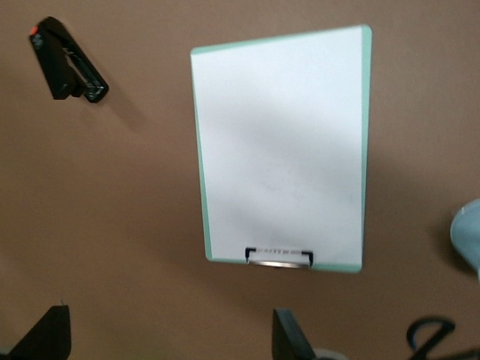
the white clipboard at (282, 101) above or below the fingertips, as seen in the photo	Above
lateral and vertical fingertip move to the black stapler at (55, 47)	Left by 0.183 m, up by 0.222 m
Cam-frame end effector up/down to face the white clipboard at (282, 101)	Up
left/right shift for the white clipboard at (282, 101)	Right by 0.124 m
